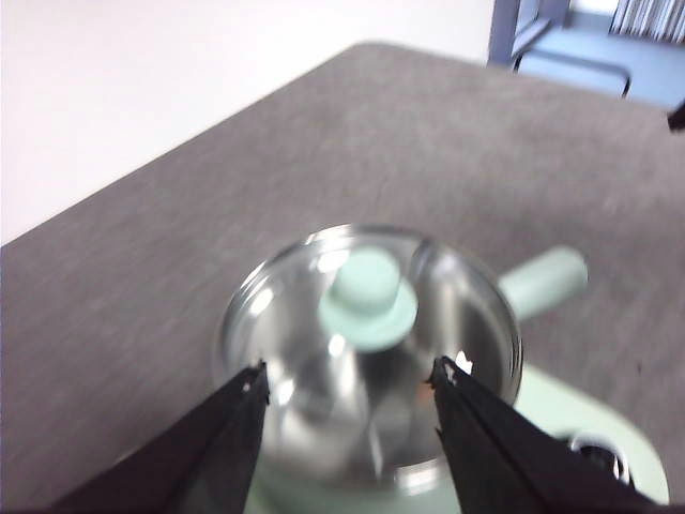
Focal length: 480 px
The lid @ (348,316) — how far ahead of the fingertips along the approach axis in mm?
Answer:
113 millimetres.
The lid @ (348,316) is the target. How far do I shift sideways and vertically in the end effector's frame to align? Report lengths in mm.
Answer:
2 millimetres to the left, 42 millimetres down.
